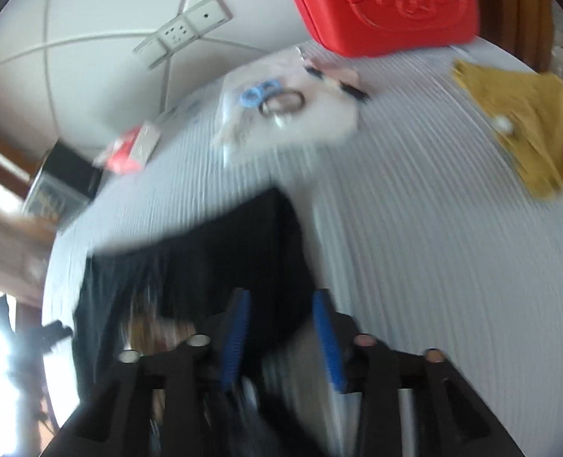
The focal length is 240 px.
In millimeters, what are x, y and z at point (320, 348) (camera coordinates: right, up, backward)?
(30, -95, -169)

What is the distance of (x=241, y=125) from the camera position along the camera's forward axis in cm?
30.2

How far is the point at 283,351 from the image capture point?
17.8cm

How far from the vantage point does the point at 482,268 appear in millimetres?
139

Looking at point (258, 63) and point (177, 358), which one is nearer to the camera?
point (177, 358)

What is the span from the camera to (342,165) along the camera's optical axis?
0.738 ft

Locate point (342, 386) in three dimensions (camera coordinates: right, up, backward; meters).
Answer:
(0.020, -0.052, -0.063)

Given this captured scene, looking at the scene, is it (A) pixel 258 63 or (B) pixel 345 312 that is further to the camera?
(A) pixel 258 63

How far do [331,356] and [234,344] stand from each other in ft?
0.118

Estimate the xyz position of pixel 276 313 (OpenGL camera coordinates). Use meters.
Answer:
(-0.005, -0.072, -0.192)

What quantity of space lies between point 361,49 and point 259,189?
0.252m

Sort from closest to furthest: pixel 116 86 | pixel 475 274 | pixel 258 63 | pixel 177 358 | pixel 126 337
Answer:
pixel 177 358, pixel 475 274, pixel 126 337, pixel 258 63, pixel 116 86

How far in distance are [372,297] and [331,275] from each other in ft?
0.125

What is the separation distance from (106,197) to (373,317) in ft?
1.810

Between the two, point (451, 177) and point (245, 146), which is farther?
point (245, 146)

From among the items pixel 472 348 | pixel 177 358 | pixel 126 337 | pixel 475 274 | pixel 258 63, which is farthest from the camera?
pixel 258 63

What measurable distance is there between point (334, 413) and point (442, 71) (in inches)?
16.69

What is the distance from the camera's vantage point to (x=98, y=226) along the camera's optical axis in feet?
1.303

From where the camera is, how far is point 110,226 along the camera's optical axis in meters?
0.367

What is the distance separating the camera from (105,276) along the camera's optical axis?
319 mm

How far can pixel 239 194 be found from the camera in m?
0.261

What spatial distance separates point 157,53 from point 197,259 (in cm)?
55.6

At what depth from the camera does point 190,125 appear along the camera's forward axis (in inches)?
14.84
